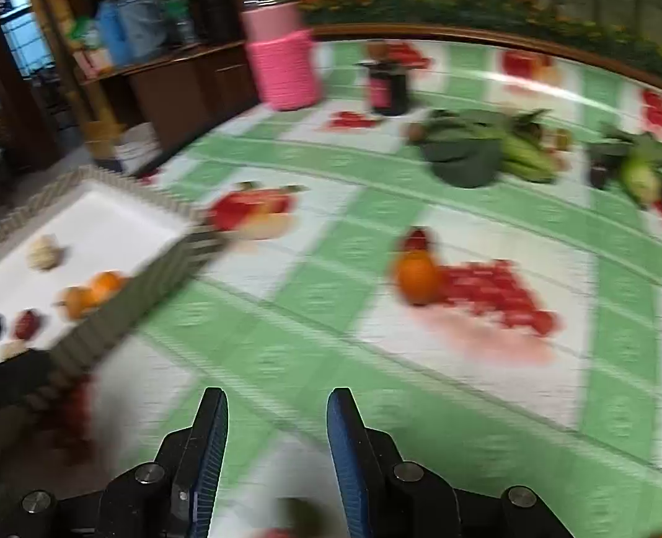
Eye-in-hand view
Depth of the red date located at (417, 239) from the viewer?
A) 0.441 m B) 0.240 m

B

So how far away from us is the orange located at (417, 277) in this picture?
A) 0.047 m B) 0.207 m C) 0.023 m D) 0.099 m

B

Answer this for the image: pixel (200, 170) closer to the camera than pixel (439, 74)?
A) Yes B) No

A

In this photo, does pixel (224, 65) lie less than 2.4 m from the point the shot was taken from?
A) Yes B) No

A

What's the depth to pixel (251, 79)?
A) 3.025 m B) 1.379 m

B

